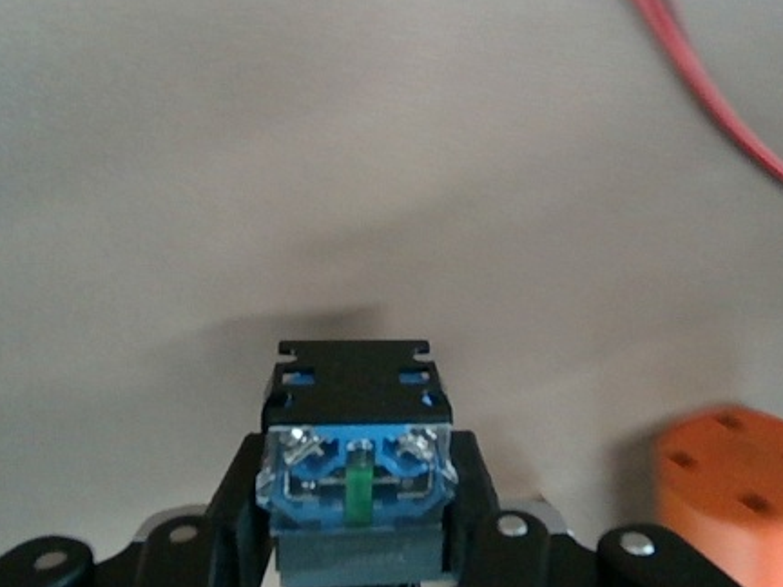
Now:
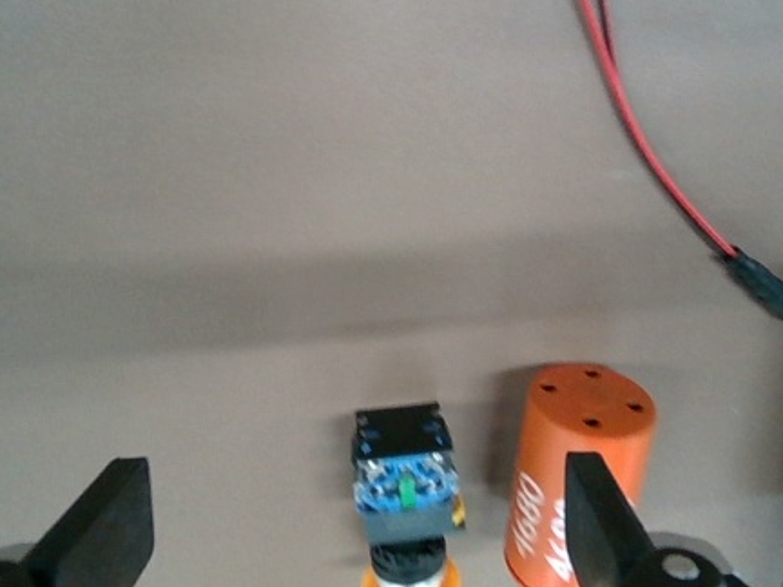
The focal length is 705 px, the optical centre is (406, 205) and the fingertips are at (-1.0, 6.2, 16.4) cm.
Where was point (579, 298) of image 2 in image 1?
[688, 311]
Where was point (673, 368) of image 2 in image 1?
out of view
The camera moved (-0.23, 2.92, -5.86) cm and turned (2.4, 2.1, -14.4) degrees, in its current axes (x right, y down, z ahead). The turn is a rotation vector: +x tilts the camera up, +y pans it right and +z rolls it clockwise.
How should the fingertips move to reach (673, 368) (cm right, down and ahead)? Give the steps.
Same point in image 1: out of view, so can't triangulate
Depth ≈ 27.5 cm
Right of the camera = (x - centre x) × depth / focal length = (673 - 406) × 27.5 / 705 = 10.4 cm
Down from the camera = (y - centre y) × depth / focal length = (368 - 205) × 27.5 / 705 = 6.4 cm
From the fingertips = (right, down, depth) - fingertips = (10.4, 6.4, 27.5) - (-1.0, 6.2, 16.4) = (11.4, 0.2, 11.1) cm
Between the fingers? no
